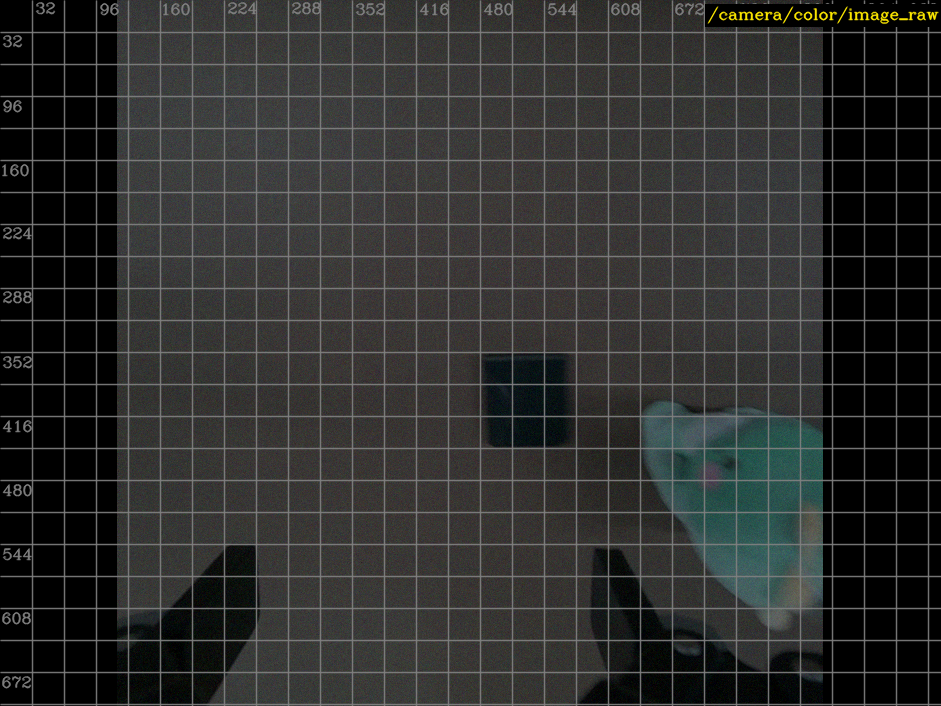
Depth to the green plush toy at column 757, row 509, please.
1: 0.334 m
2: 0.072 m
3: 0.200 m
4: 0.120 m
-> 1
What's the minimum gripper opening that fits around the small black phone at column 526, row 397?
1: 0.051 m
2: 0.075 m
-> 2
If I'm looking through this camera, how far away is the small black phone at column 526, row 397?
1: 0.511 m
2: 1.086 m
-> 1
